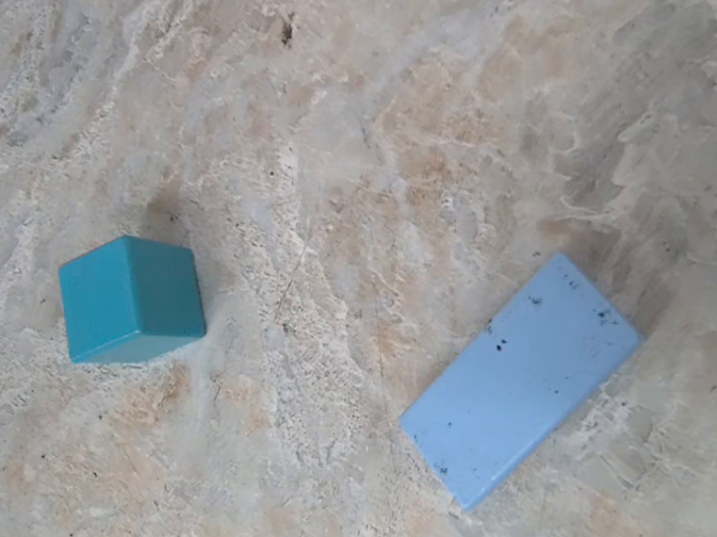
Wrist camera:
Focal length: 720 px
How far off is the light blue brick at pixel (558, 342) from whoever took this picture? (Unit: centimeters) Tell me briefly. Answer: It's 17.8 centimeters away.
Judging from the image, how far is the light blue brick at pixel (558, 342) from the teal cube at pixel (132, 283)? (Unit: centimeters) Tell me briefly. Answer: approx 12.6 centimeters
width of the light blue brick at pixel (558, 342)? (Unit: centimeters) Tell me briefly. Answer: I'd say 2.8 centimeters.
What's your best estimate of how long the light blue brick at pixel (558, 342) is? (Unit: centimeters) Tell me briefly. Answer: I'd guess 6.0 centimeters.
